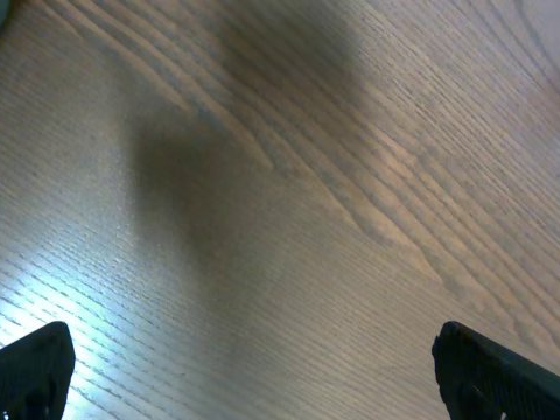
Prompt: Tell me if the surface at [435, 162] is farther away than the surface at [124, 379].
Response: yes

Prompt: If I'm looking through this camera, how far away is the surface at [236, 390]? Use a full sentence.
Response: The distance from the camera to the surface at [236, 390] is 24.0 cm.

Prompt: Estimate the distance between the camera and the surface at [21, 22]. Use a full sentence.
Response: The range from the camera to the surface at [21, 22] is 19.6 cm.

Prompt: Does the surface at [515, 35] sit beyond the 14 cm mark from the camera?
Response: yes

Prompt: Could you work out the distance between the surface at [21, 22] and the surface at [515, 35]? Use a full sentence.
Response: The distance from the surface at [21, 22] to the surface at [515, 35] is 35.7 cm.

Prompt: What distance separates the surface at [247, 113] from the camera? Use a full sentence.
Response: In camera coordinates, the surface at [247, 113] has a depth of 24.2 cm.

Prompt: Estimate the real-world distance between the surface at [247, 113] and the surface at [124, 379]. Use a full sentence.
Response: The straight-line distance between the surface at [247, 113] and the surface at [124, 379] is 17.9 cm.

